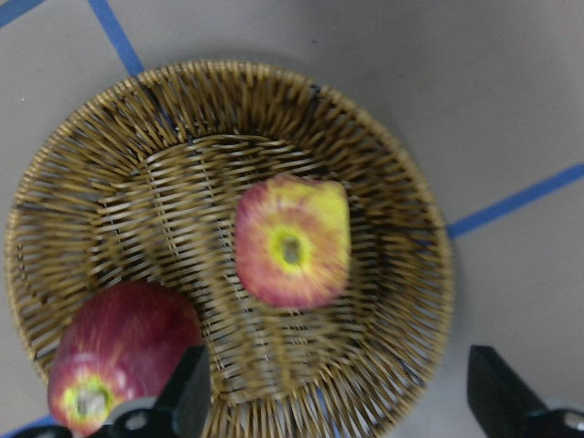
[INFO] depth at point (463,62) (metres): 0.234
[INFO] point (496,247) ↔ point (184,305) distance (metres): 0.189
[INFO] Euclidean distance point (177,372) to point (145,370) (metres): 0.089
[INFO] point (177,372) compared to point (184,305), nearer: point (177,372)
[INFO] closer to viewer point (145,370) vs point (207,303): point (145,370)
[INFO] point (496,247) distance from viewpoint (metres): 0.254
